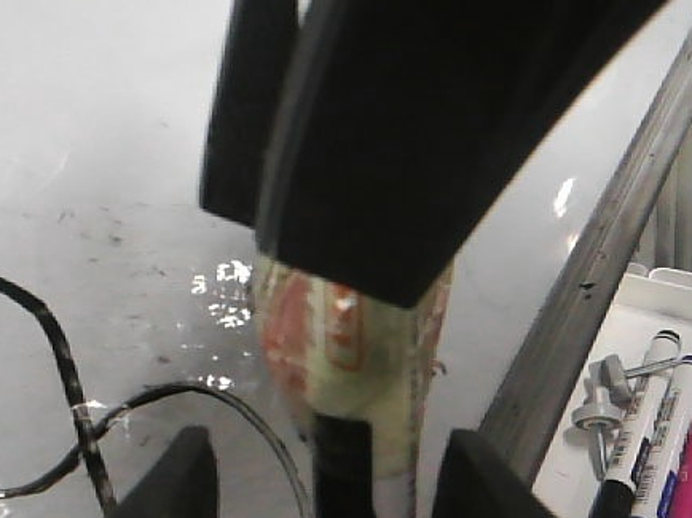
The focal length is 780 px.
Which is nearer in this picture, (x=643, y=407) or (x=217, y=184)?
(x=217, y=184)

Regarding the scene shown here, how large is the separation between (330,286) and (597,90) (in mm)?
279

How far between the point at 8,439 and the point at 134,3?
0.122 metres

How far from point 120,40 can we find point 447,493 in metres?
0.154

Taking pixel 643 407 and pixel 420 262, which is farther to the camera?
pixel 643 407

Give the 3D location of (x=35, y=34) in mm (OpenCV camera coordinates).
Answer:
(-77, -55, 194)

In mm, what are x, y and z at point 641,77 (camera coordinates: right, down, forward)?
(135, -83, 367)

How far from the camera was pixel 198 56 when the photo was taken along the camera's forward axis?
0.220 metres

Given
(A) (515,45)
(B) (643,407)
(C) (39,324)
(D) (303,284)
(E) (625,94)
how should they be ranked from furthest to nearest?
1. (B) (643,407)
2. (E) (625,94)
3. (C) (39,324)
4. (D) (303,284)
5. (A) (515,45)

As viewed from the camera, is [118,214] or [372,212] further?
[118,214]

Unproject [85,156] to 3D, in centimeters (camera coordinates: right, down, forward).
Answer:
(-6.3, -2.4, 18.8)

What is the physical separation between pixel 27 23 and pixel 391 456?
14.8cm

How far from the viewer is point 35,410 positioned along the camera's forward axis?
0.158 metres

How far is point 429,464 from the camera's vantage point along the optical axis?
0.208m

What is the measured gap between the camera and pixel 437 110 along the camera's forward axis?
81 mm

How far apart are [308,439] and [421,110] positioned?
0.051 m

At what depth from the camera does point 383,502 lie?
110 millimetres

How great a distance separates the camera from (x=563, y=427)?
0.426 meters

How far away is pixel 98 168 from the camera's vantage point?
0.188 metres

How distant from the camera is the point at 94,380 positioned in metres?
0.167

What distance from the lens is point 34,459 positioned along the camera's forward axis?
0.506 feet

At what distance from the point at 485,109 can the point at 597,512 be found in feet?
1.136

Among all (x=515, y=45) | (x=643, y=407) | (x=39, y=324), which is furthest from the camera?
(x=643, y=407)
